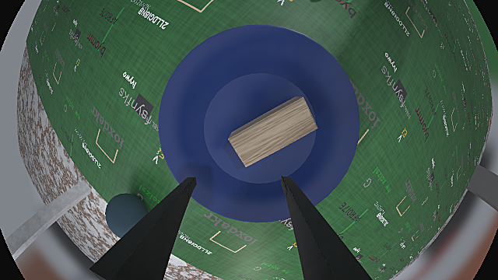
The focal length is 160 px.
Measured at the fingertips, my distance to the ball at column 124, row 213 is 0.152 metres.
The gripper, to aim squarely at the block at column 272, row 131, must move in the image up.
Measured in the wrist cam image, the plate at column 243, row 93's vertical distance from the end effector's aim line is 0.065 metres up.
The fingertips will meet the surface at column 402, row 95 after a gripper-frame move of 0.213 metres right, 0.082 metres up and 0.045 metres forward.
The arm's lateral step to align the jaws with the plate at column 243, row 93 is 0.003 metres right.
